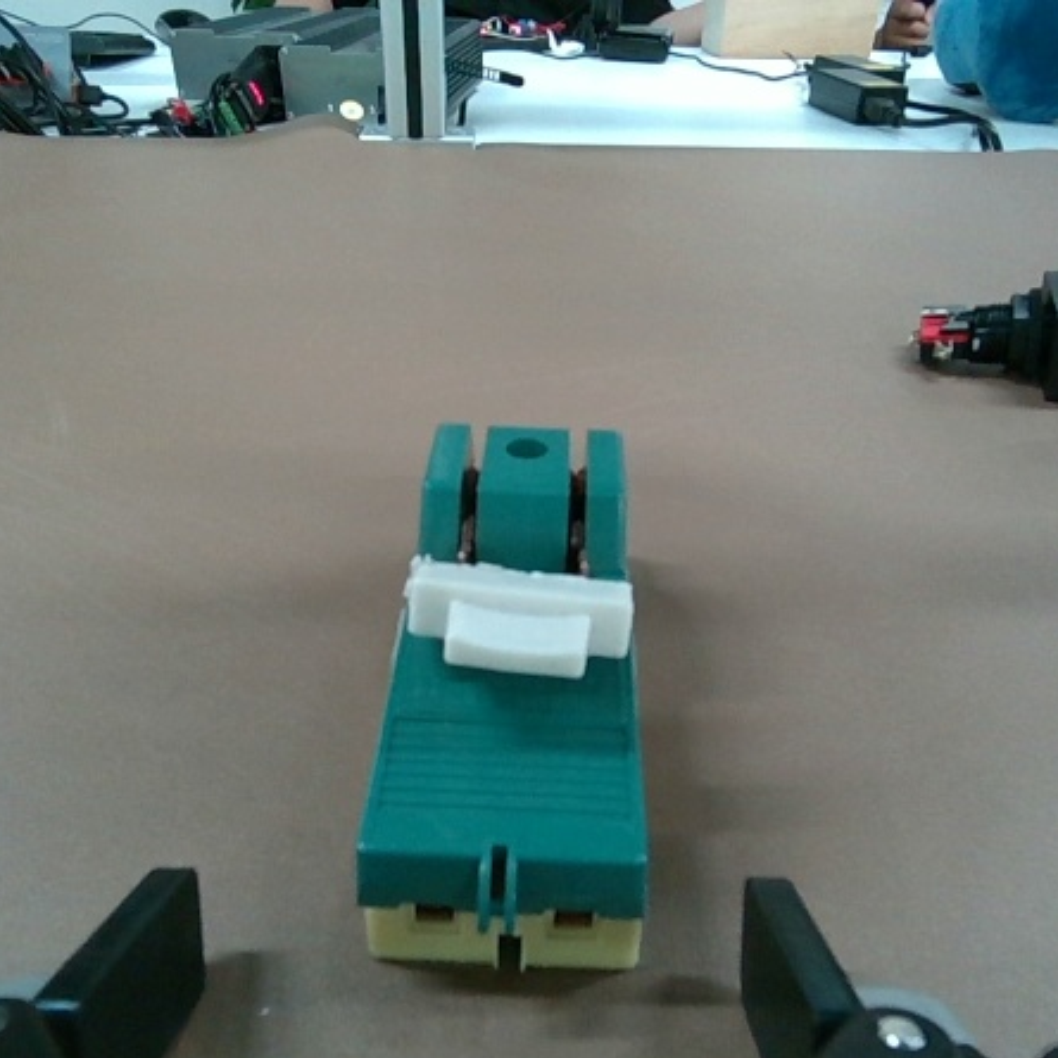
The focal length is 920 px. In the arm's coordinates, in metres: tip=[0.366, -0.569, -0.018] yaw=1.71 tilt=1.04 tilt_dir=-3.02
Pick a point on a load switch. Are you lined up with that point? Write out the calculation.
Load switch: at (505, 750)
Going straight down, the gripper lands at: (470, 929)
Gap right in the image: about 0.006 m
Gap up in the image: about 0.008 m
Image right, in the arm's axes = (cos(yaw), sin(yaw)) = (cos(1.71), sin(1.71)) = (-0.139, 0.990)
Image up, in the arm's axes = (-sin(yaw), cos(yaw)) = (-0.990, -0.139)
Move = gap right * image right + gap up * image up = 0.006 * (-0.139, 0.990) + 0.008 * (-0.990, -0.139) = (-0.009, 0.005) m
New position = tip + move = (0.366, -0.569) + (-0.009, 0.005) = (0.357, -0.564) m
Distance to move = sqrt((-0.009)^2 + 0.005^2) = 0.010 m
Lined up (within 0.02 m)? 0.010 < 0.02, so yes
